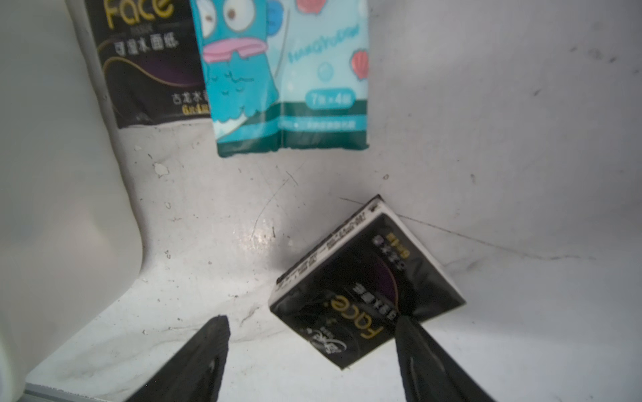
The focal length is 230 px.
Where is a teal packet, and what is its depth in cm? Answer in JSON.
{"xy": [284, 52], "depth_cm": 6.4}
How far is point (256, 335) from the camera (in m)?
0.14
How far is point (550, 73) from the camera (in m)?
0.07
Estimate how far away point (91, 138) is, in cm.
11.2
